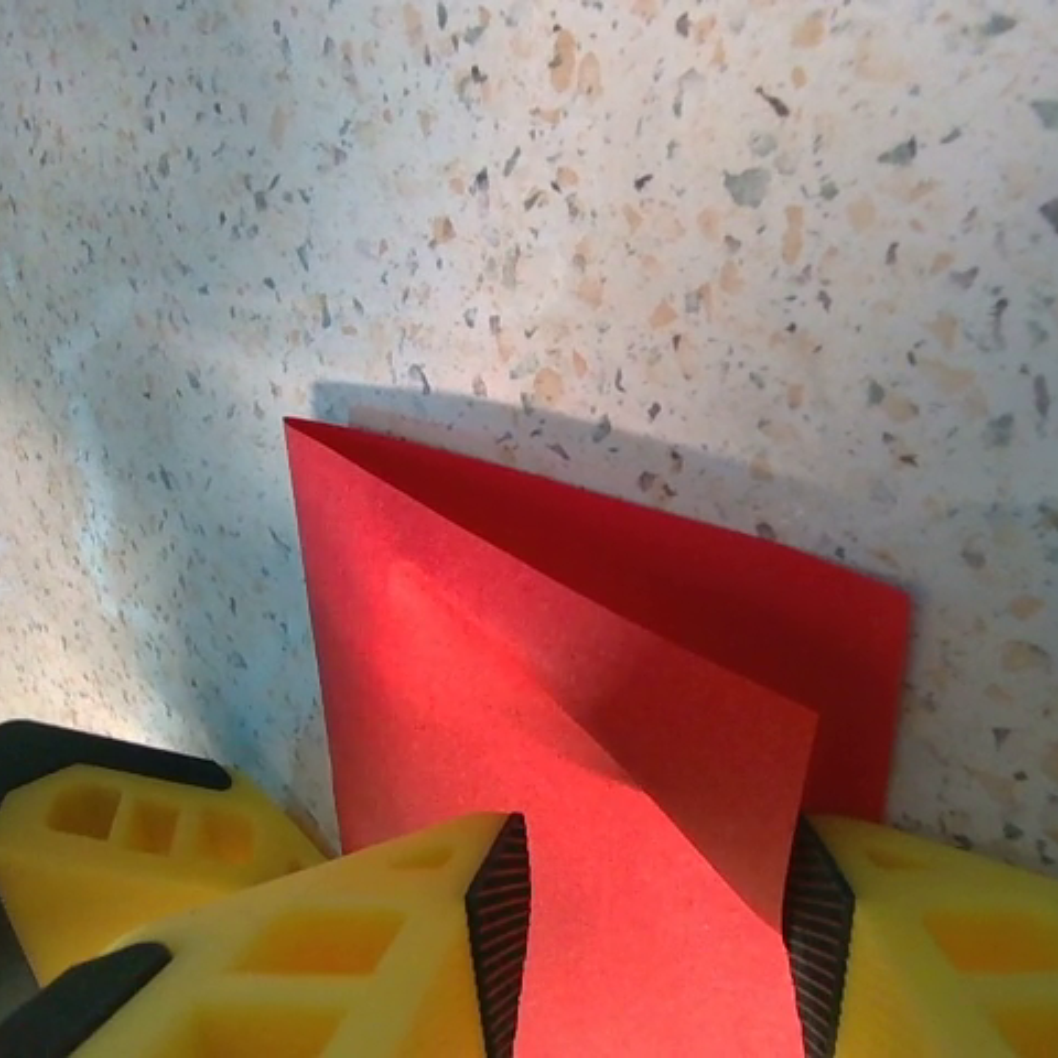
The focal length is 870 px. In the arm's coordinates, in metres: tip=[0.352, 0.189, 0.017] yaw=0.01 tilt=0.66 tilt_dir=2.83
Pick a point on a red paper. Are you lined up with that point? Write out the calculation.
Red paper: pixel (605, 666)
Going straight down, the gripper lands at: (692, 828)
Offset right in the picture ≈ -0.012 m
Offset up in the picture ≈ 0.017 m
Picture right, in the arm's axes = (cos(yaw), sin(yaw)) = (cos(0.01), sin(0.01)) = (1.000, 0.010)
Picture up, in the arm's axes = (-sin(yaw), cos(yaw)) = (-0.010, 1.000)
Move = offset right * picture right + offset up * picture up = -0.012 * (1.000, 0.010) + 0.017 * (-0.010, 1.000) = (-0.012, 0.017) m
New position = tip + move = (0.352, 0.189) + (-0.012, 0.017) = (0.340, 0.206) m
Length of the move = sqrt((-0.012)^2 + 0.017^2) = 0.021 m
Lined up (within 0.02 m)? 0.021 >= 0.02, so no
